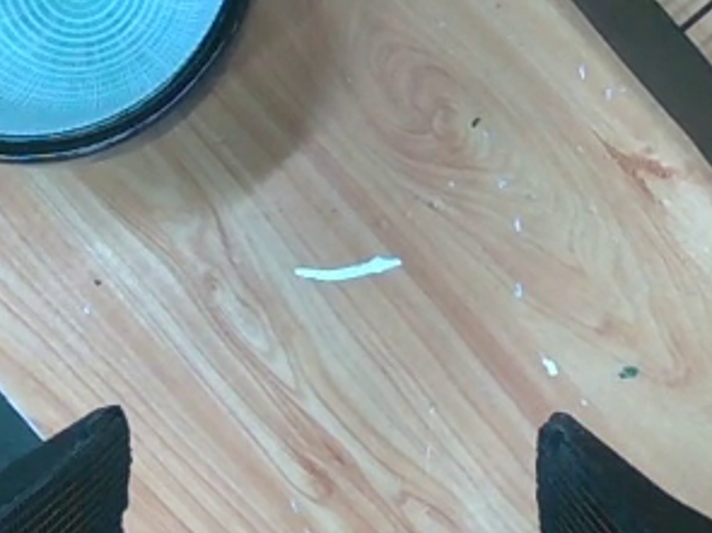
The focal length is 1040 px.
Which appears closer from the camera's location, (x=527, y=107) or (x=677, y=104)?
(x=677, y=104)

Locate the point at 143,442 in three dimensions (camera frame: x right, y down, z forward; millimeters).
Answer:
(-68, 57, 334)

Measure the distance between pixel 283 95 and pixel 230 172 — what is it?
31mm

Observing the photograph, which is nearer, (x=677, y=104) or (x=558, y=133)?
(x=677, y=104)

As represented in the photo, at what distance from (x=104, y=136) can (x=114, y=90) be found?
0.72 inches

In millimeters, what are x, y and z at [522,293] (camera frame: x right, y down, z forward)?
(54, 9, 335)

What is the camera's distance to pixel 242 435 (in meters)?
0.333

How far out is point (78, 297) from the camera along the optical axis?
1.112ft

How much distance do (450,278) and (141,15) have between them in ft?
0.409

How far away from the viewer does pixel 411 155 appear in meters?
0.340

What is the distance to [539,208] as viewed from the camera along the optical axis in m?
0.337

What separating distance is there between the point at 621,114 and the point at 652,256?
0.048 meters

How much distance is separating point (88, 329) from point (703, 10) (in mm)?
226

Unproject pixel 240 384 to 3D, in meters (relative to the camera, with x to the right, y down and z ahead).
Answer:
(-0.037, 0.038, 0.335)

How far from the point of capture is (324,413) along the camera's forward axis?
1.093ft

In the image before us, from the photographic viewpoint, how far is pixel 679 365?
0.331 m

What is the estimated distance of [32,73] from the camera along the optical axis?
0.984 feet

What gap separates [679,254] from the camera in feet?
1.096

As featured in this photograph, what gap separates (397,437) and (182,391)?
7.1 centimetres

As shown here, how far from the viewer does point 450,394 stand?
13.09 inches
